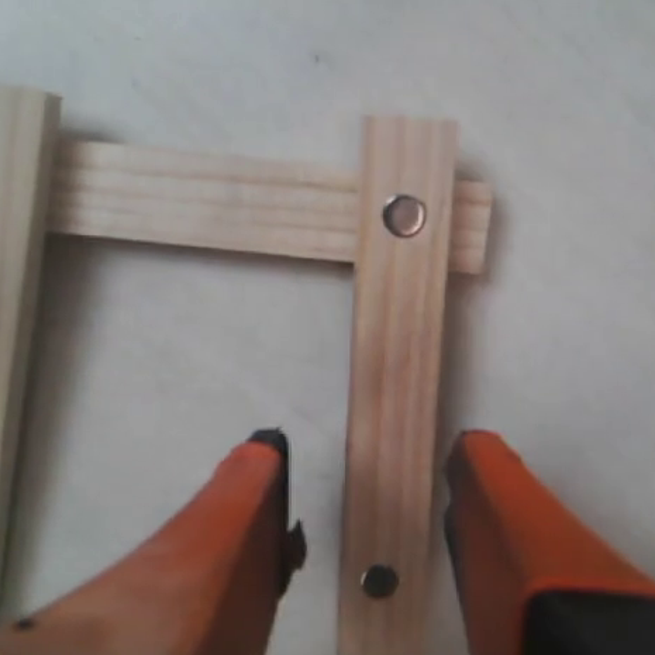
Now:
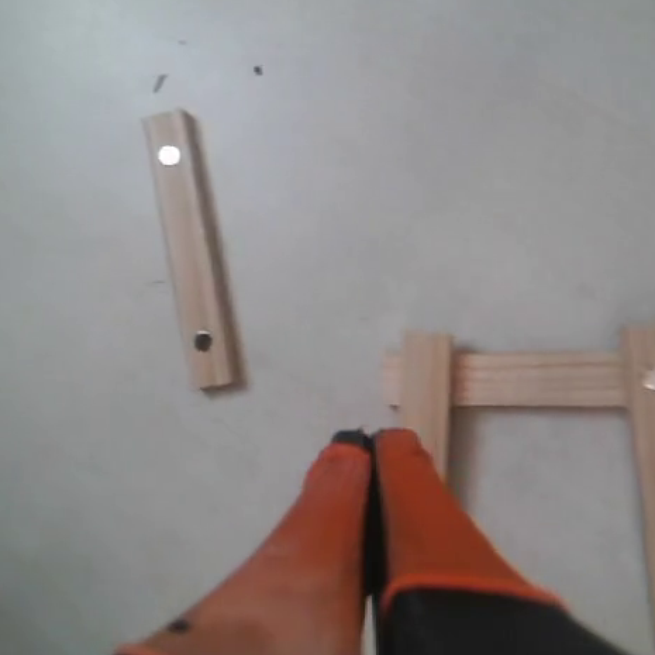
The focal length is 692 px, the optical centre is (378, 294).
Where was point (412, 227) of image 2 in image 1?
out of view
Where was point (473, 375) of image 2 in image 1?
[95, 181]
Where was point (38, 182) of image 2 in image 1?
out of view
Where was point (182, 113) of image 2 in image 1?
out of view
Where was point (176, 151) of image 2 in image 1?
out of view
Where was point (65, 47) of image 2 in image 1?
out of view
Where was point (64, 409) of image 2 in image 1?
out of view
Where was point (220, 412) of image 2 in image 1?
out of view
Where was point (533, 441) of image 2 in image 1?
[193, 307]
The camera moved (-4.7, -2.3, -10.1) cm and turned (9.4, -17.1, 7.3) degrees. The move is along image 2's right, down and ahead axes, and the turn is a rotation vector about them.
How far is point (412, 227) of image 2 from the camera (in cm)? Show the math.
In image 1: out of view, so can't triangulate
Estimated depth ≈ 25.5 cm
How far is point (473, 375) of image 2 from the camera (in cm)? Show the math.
In image 1: (95, 181)
Lens distortion: small
Corrected for the turn = (95, 181) rotated by (-9.4, 17.1, -7.3) degrees = (313, 321)
Shift in x = 313 − 473 = -160 px
Pixels from centre = 313 − 378 = -65 px
Depth = (focal length × move right − pixels from centre × move ahead) ÷ shift = (692 × (-4.7) − (-65) × (-10.1)) ÷ (-160) = (-3252.4 − 656.5) ÷ (-160) = -3908.9 ÷ (-160) = 24.4 cm
